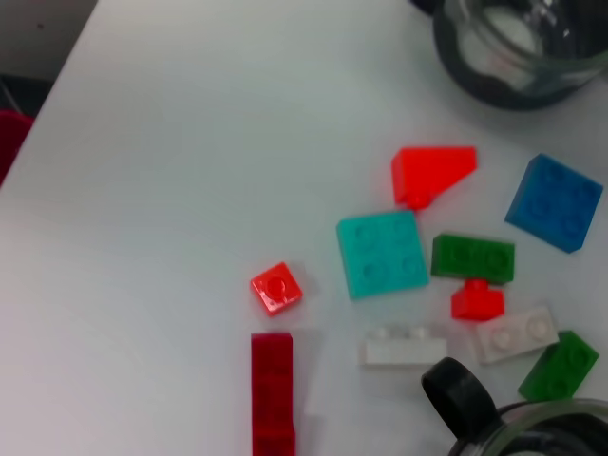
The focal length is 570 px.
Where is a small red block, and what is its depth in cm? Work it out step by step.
Pixel: (275, 285)
Endpoints: (266, 271), (288, 307)
Size in pixels = √((288 - 266)² + (307 - 271)²) = 42 px
True size ≈ 1.6 cm
Distance from the camera = focal length · true size / size in pixels = 570 · 1.6 / 42 = 21.7 cm
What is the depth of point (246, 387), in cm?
21.7
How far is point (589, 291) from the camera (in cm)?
24.4
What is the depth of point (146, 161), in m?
0.23
